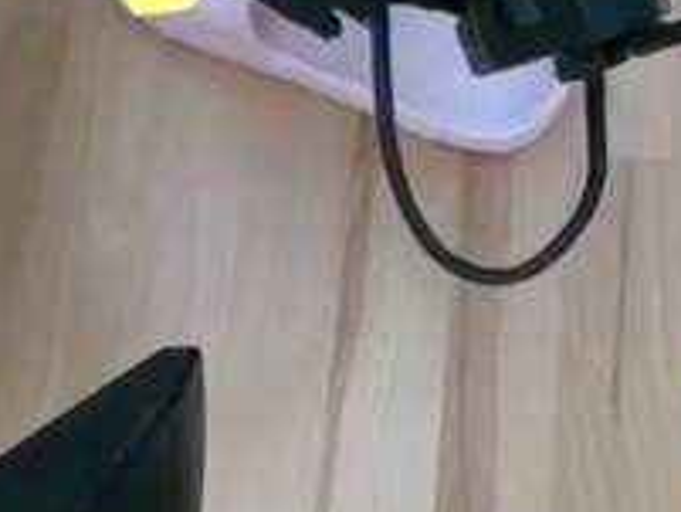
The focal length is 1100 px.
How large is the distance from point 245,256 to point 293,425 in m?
0.077

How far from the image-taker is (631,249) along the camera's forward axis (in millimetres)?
477

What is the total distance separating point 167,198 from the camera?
0.495 m

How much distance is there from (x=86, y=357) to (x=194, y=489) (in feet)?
1.278

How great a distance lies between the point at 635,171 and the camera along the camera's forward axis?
0.486 meters

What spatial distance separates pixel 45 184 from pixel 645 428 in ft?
0.930

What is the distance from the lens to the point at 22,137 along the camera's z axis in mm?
507

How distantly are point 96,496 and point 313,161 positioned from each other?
1.397ft

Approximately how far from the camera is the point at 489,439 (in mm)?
459

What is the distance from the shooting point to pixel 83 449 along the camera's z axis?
0.269 ft

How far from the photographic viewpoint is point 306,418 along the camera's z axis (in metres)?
0.466

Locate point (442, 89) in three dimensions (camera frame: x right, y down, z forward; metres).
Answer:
(0.044, -0.073, 0.476)

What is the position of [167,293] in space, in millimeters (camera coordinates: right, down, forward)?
(-75, 16, 483)

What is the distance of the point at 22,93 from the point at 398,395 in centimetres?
22.5

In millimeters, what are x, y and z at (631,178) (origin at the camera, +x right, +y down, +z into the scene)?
(130, -35, 486)

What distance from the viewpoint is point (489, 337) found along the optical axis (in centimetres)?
47.0

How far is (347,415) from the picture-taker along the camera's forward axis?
0.465m
